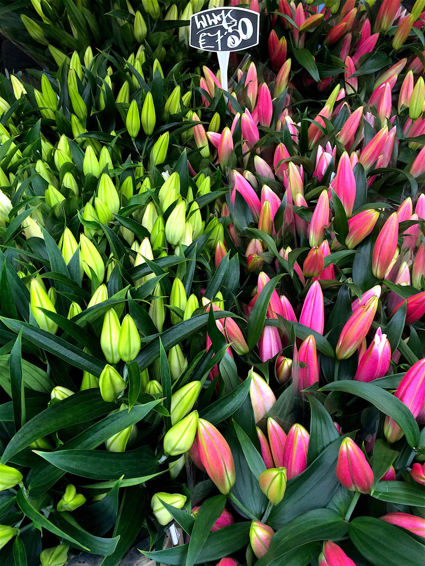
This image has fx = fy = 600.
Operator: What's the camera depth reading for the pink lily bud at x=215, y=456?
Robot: 0.694 m
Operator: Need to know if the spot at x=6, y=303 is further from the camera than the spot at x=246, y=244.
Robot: No
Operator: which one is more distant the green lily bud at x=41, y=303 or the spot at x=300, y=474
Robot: The green lily bud at x=41, y=303
